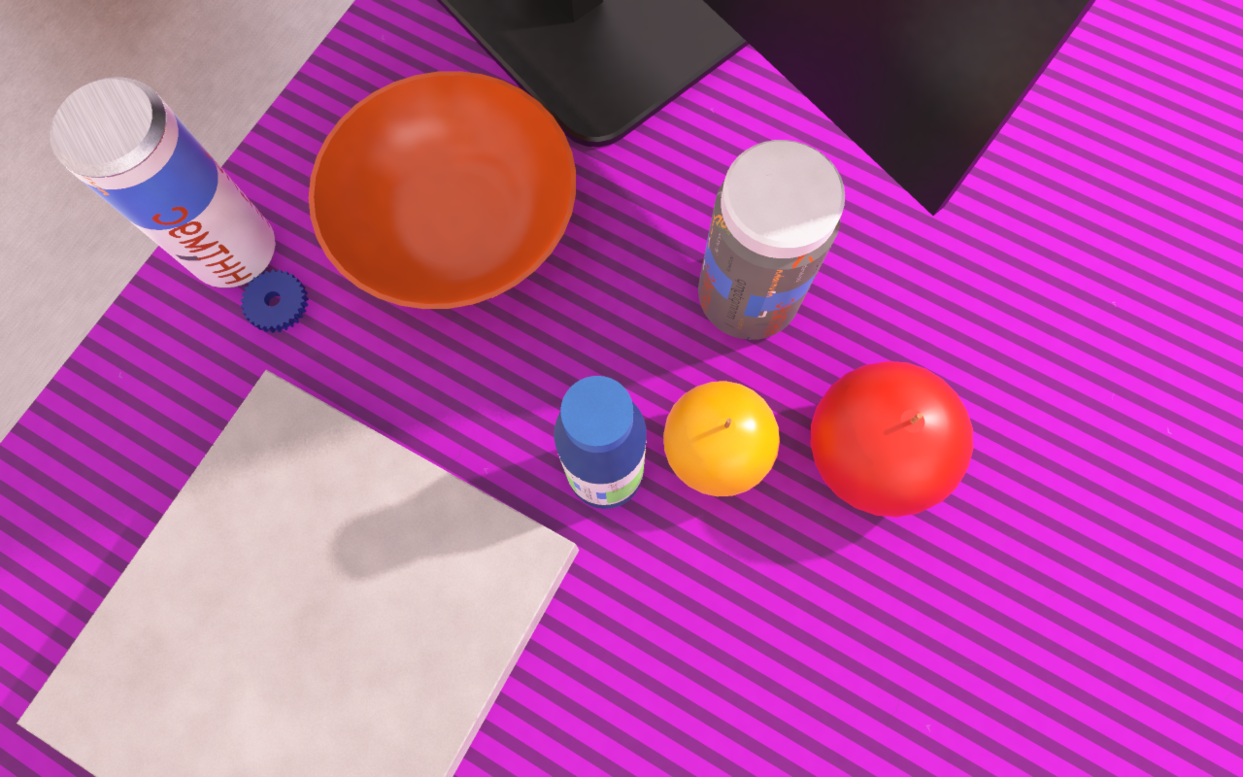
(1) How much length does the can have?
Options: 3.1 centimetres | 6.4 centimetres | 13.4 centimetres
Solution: 13.4 centimetres
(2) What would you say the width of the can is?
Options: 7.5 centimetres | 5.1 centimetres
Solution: 5.1 centimetres
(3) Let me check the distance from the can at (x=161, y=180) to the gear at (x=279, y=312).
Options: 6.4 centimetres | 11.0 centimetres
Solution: 11.0 centimetres
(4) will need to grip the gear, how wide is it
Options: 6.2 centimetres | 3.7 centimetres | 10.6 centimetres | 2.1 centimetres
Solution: 3.7 centimetres
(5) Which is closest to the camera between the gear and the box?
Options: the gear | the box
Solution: the box
